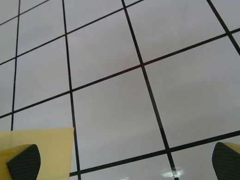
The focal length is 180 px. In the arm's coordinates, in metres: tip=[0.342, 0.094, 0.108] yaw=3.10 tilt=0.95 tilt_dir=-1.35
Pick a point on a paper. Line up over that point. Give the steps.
Paper: pixel (49, 153)
Where the gripper would land: (160, 161)
Error right in the picture ~ -0.133 m
Error up in the picture ~ 0.011 m
Picture right, in the arm's axes = (cos(yaw), sin(yaw)) = (cos(3.10), sin(3.10)) = (-0.999, 0.042)
Picture up, in the arm's axes = (-sin(yaw), cos(yaw)) = (-0.042, -0.999)
Move = error right * picture right + error up * picture up = -0.133 * (-0.999, 0.042) + 0.011 * (-0.042, -0.999) = (0.132, -0.017) m
Goal = tip + move = (0.342, 0.094) + (0.132, -0.017) = (0.474, 0.077) m
Distance to move = sqrt(0.132**2 + (-0.017)**2) = 0.133 m
Lined up before moving (within 0.02 m)? 0.133 >= 0.02, so no
